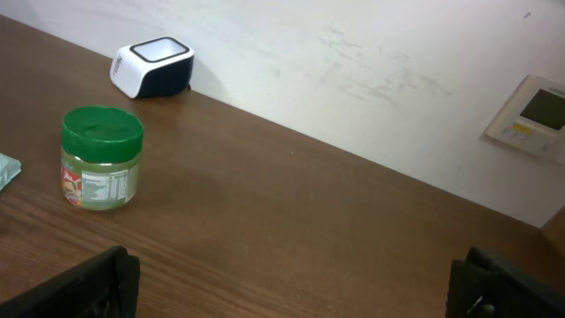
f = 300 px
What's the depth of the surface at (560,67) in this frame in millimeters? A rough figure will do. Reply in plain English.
Along the camera's viewing axis, the surface at (560,67) is 526 mm out.
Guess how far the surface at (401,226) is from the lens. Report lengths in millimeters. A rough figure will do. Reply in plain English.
The distance from the camera to the surface at (401,226) comes out to 473 mm.
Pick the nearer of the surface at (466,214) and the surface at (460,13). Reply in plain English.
In the comparison between the surface at (466,214) and the surface at (460,13), the closer to the camera is the surface at (460,13).
